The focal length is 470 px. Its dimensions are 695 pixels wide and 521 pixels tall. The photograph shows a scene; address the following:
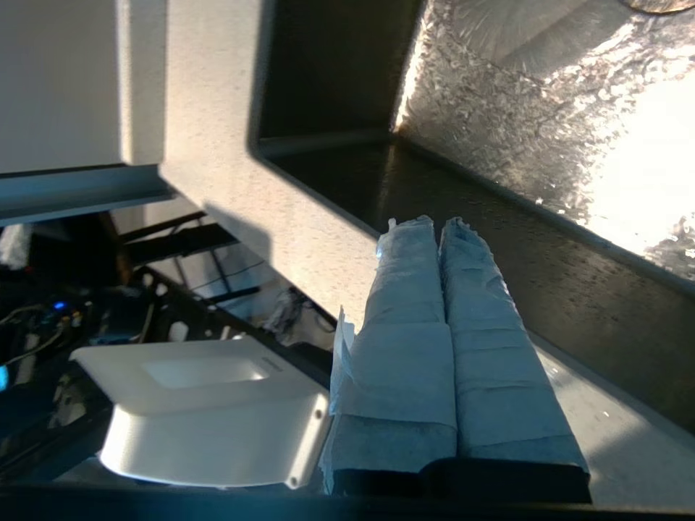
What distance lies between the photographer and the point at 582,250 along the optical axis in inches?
17.53

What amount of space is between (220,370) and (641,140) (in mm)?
493

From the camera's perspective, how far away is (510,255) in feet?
1.35

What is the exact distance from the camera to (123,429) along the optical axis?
40.6cm

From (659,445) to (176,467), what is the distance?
1.277 ft

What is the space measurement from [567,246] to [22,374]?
0.68 metres

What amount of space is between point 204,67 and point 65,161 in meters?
0.21

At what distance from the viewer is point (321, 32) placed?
0.50 metres

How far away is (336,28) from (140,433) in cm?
44.0

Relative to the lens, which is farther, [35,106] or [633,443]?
[35,106]

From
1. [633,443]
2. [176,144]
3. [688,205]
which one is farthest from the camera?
[176,144]

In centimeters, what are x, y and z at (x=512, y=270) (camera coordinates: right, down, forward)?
(14.1, 0.8, 38.9)

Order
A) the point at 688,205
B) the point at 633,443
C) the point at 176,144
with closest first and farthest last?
the point at 633,443, the point at 688,205, the point at 176,144

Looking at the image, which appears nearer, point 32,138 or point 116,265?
point 32,138

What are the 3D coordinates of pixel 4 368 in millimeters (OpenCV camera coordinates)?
(-430, 137, 626)

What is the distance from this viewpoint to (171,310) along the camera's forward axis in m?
0.74

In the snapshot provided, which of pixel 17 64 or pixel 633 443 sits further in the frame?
pixel 17 64

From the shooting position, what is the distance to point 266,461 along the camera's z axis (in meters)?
0.50

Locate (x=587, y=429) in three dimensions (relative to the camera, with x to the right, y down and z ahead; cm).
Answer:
(16.1, 11.4, 30.0)

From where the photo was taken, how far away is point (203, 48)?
0.50 meters

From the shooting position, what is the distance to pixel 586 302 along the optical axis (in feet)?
1.18

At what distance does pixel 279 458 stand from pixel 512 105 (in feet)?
1.52

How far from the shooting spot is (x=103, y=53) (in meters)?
0.54
